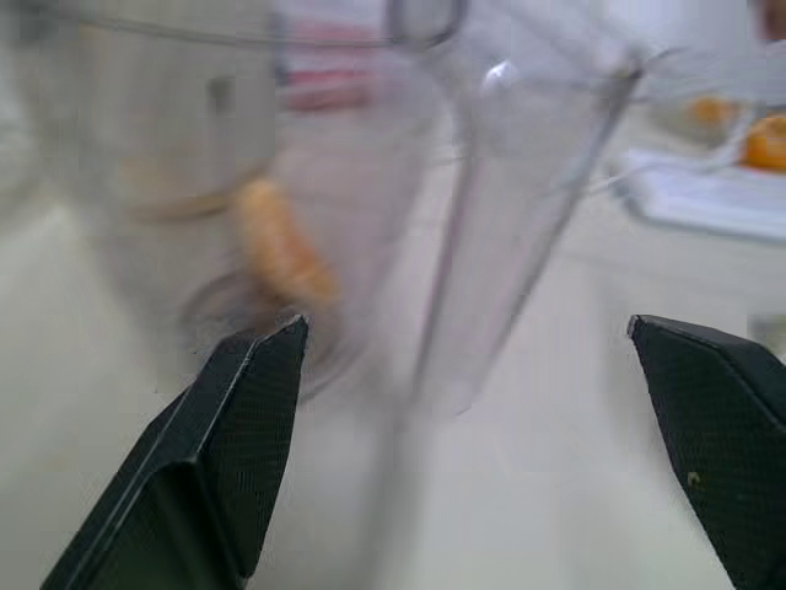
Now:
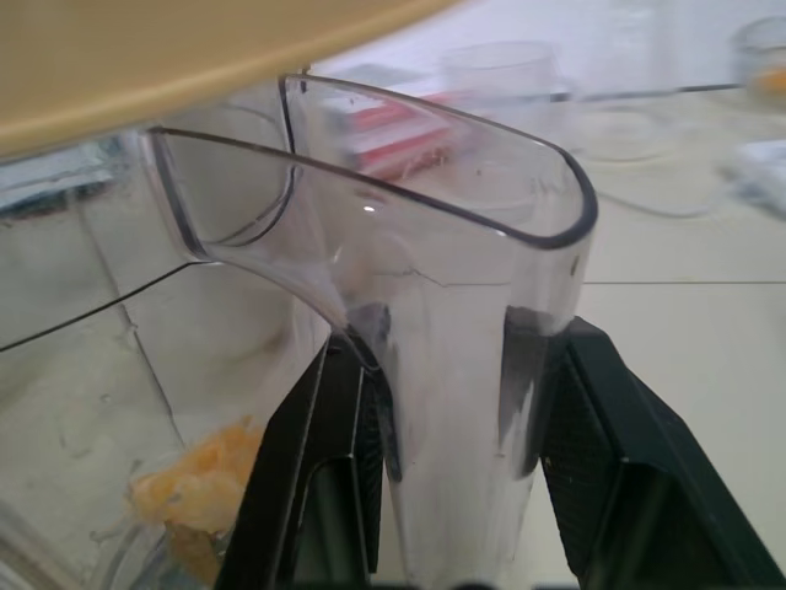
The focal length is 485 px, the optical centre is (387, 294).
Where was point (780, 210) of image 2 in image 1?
[637, 211]
